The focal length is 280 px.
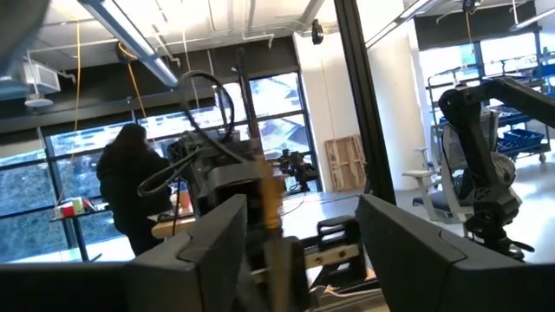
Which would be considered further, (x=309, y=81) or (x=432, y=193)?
(x=309, y=81)

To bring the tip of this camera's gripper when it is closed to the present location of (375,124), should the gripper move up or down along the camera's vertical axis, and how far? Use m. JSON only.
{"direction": "up", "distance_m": 0.088}

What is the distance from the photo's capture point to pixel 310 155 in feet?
16.114

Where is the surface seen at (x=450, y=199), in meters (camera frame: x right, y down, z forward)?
(1.147, 0.276, 1.870)

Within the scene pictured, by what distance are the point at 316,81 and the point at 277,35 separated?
973mm

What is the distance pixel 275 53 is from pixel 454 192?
3693mm

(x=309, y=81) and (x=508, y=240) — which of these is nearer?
(x=508, y=240)

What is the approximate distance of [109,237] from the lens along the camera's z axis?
4131 mm

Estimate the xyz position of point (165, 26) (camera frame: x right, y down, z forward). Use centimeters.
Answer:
(-150.4, -174.4, 367.4)

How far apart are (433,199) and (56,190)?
505.2cm

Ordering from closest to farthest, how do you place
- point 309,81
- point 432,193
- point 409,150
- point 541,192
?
point 432,193 < point 541,192 < point 409,150 < point 309,81

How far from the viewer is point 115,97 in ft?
14.186

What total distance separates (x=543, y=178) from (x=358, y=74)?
450.3 cm

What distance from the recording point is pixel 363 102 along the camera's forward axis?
1.831 ft

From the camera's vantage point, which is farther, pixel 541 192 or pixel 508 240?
pixel 541 192

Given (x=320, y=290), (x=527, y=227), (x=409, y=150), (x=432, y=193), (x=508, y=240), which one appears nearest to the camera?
(x=320, y=290)

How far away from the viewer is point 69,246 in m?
4.260

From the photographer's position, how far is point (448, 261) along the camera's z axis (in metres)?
0.058

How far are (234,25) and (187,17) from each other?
0.681 metres

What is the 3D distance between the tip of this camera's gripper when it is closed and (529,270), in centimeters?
7.4

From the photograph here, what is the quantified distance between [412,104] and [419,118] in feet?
0.759

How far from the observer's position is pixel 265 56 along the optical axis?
4707mm

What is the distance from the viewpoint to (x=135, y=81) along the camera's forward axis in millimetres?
4360

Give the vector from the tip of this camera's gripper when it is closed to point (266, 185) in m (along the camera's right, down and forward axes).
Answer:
(-0.020, 0.003, 0.117)

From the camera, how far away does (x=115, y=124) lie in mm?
4328

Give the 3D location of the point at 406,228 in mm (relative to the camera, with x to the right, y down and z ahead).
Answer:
(34, 19, 74)

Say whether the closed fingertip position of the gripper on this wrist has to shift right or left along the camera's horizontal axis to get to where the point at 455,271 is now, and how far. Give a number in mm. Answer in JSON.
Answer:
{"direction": "right", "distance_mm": 25}
